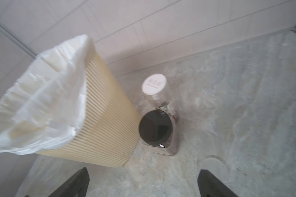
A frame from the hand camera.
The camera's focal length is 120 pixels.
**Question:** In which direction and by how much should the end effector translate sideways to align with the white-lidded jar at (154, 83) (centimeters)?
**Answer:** 2.5 to the right

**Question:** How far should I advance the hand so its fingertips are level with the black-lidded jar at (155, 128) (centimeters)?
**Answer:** 17.2

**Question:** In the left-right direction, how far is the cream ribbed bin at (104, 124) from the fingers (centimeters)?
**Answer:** 9.2 to the left

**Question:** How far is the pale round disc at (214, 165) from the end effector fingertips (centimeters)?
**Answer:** 26.8

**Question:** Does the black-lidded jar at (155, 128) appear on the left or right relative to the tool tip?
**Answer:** right

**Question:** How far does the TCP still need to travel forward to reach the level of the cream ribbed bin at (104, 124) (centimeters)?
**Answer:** 16.1

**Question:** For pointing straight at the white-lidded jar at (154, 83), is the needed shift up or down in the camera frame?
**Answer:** up

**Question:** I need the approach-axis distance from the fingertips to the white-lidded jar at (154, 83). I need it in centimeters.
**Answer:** 21.0

